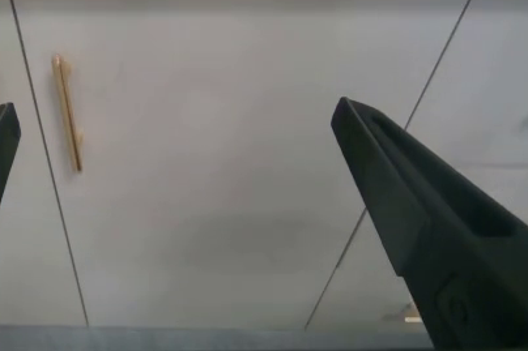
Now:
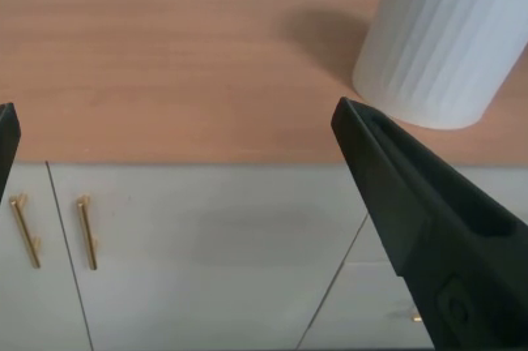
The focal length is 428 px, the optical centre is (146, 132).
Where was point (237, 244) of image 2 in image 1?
[258, 140]
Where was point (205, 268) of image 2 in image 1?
[218, 181]
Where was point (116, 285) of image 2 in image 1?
[109, 210]
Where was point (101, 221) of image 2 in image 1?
[86, 100]
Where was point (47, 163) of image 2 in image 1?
out of view
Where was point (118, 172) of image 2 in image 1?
[106, 10]
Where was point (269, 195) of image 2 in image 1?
[304, 52]
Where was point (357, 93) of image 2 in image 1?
out of view
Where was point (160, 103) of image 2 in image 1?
out of view
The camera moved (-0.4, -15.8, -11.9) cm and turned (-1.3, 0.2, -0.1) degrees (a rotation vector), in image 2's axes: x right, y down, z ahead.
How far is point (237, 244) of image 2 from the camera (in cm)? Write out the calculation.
Match in image 1: (258, 140)
Lens distortion: small
Corrected for the turn = (258, 140) rotated by (1.3, -0.2, 0.1) degrees = (256, 130)
Disparity in y = 130 - 244 = -114 px
Pixels from centre = 130 - 132 = -2 px
Depth = (focal length · move down - pixels from centre · move ahead) / disparity = (428 · (-15.8) - (-2) · (-11.9)) / (-114) = (-6762.4 - 23.8) / (-114) = -6786.2 / (-114) = 59.5 cm
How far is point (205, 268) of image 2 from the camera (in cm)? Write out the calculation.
Match in image 1: (218, 181)
Lens distortion: small
Corrected for the turn = (218, 181) rotated by (1.3, -0.2, 0.1) degrees = (216, 171)
Disparity in y = 171 - 268 = -97 px
Pixels from centre = 171 - 132 = 39 px
Depth = (focal length · move down - pixels from centre · move ahead) / disparity = (428 · (-15.8) - 39 · (-11.9)) / (-97) = (-6762.4 - (-464.1)) / (-97) = -6298.3 / (-97) = 64.9 cm
